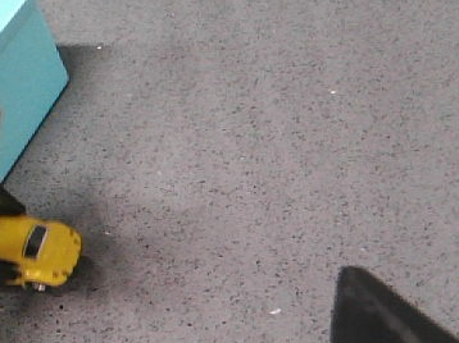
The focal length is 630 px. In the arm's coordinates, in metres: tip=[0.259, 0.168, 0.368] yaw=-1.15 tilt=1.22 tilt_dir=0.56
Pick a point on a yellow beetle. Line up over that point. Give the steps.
Yellow beetle: at (45, 248)
Spot straight below the gripper: below the picture
Error right in the picture ≈ -0.161 m
Error up in the picture ≈ 0.205 m
Picture right, in the arm's axes = (cos(yaw), sin(yaw)) = (cos(-1.15), sin(-1.15)) = (0.408, -0.913)
Picture up, in the arm's axes = (-sin(yaw), cos(yaw)) = (0.913, 0.408)
Move = error right · picture right + error up · picture up = -0.161 · (0.408, -0.913) + 0.205 · (0.913, 0.408) = (0.121, 0.231) m
Target = tip + move = (0.259, 0.168) + (0.121, 0.231) = (0.380, 0.399) m
Distance to move = √(0.121² + 0.231²) = 0.261 m
Lined up before moving (within 0.02 m)? 0.261 ≥ 0.02, so no
